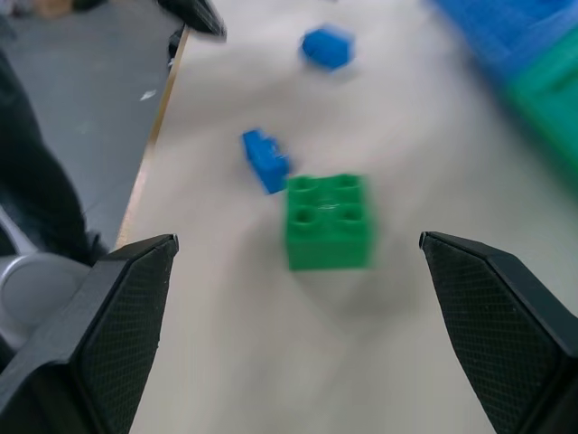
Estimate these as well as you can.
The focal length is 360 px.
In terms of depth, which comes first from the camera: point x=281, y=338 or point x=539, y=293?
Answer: point x=539, y=293
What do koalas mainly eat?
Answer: Koalas mainly eat eucalyptus leaves.
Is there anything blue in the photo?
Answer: Yes, there is.
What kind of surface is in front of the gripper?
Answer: A pale tabletop
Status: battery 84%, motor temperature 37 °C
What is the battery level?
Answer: The battery level is 84%.
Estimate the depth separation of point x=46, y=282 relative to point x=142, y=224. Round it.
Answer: 5 in
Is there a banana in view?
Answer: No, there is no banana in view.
